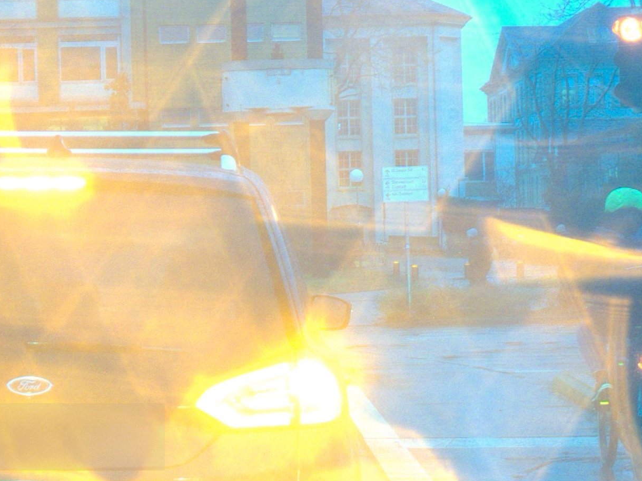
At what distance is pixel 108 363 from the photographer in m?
4.71

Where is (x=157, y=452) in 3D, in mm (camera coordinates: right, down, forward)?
(-427, 552, 4711)

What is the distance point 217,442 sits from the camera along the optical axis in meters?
4.74

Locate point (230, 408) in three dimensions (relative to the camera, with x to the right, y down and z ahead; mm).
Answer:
(-238, 440, 4755)

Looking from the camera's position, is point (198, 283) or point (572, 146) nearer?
point (198, 283)

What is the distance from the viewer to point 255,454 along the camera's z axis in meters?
4.77

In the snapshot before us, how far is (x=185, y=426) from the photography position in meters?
4.72

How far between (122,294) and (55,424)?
38 centimetres

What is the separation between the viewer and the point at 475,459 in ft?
41.3

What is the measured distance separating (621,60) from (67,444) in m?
8.51

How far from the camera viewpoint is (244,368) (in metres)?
4.86

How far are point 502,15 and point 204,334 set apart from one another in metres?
11.4

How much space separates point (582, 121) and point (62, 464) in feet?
28.1

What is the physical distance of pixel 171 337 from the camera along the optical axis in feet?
15.5

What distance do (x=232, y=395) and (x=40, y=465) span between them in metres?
0.53

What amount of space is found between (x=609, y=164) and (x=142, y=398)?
27.5 feet

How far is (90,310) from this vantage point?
15.4 ft

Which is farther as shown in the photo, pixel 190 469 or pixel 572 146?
pixel 572 146

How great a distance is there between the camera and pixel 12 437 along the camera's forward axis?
4732 millimetres

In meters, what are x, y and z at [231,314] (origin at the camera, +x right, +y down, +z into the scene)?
(-0.24, 0.19, 4.76)
